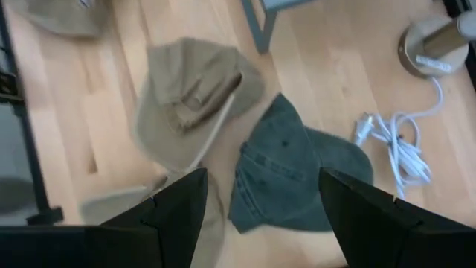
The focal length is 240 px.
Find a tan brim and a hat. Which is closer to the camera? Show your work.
Tan brim: pixel (174, 149), depth ≈ 39.1 cm
Hat: pixel (288, 150), depth ≈ 31.5 cm
Comparison: 31.5 < 39.1
Answer: hat
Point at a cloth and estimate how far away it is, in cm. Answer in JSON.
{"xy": [73, 18], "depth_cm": 39.2}
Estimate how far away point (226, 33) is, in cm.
40.1
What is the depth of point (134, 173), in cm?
39.3
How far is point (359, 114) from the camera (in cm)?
38.8
